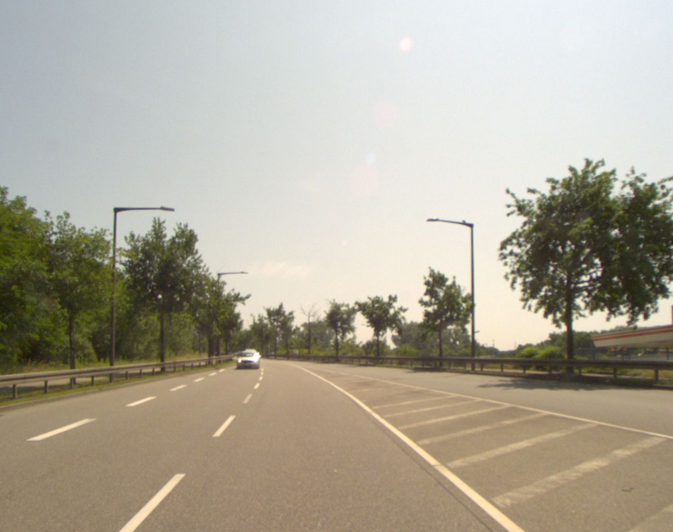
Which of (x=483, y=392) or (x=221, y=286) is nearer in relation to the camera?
(x=483, y=392)

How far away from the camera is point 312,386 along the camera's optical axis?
73.8ft

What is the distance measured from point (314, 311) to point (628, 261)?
178 ft

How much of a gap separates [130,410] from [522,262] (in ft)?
55.6

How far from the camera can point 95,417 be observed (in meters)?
13.4

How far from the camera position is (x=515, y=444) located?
8.73m

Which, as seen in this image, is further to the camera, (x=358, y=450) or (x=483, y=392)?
(x=483, y=392)

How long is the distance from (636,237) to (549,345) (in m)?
10.1

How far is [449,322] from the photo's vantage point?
35211 millimetres

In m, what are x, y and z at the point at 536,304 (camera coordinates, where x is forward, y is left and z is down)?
(26.23, -9.41, 1.95)

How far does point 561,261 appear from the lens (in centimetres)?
2209

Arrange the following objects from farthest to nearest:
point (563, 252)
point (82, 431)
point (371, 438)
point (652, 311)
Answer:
1. point (563, 252)
2. point (652, 311)
3. point (82, 431)
4. point (371, 438)

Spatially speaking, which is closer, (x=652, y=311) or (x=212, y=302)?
(x=652, y=311)

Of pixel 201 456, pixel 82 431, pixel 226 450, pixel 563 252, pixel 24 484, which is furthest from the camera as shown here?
pixel 563 252

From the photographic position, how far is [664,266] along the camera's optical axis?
23.3m

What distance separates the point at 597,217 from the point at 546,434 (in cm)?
1527

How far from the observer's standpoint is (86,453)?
875cm

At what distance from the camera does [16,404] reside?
15286 millimetres

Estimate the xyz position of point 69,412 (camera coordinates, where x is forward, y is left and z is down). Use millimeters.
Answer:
(14491, 7539, 4124)

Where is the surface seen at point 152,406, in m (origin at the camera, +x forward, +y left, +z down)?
(15.76, 5.61, 4.26)

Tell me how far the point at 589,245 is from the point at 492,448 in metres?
15.8

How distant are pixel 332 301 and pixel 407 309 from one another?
44.8ft

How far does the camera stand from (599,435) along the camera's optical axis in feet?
30.8
